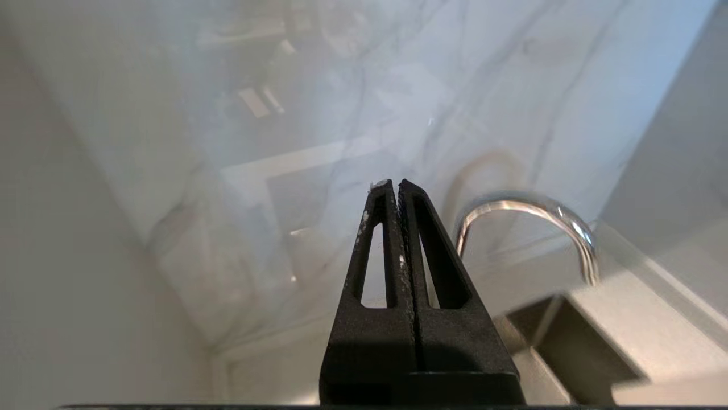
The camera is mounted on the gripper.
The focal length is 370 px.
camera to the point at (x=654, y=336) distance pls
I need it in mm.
That's 664 millimeters.
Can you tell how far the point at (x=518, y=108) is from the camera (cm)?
That's 55.7 centimeters.
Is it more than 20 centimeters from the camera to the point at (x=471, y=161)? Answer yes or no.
Yes
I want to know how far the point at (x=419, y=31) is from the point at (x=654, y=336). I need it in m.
Estimated: 0.676 meters.
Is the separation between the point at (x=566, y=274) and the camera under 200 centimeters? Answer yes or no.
Yes
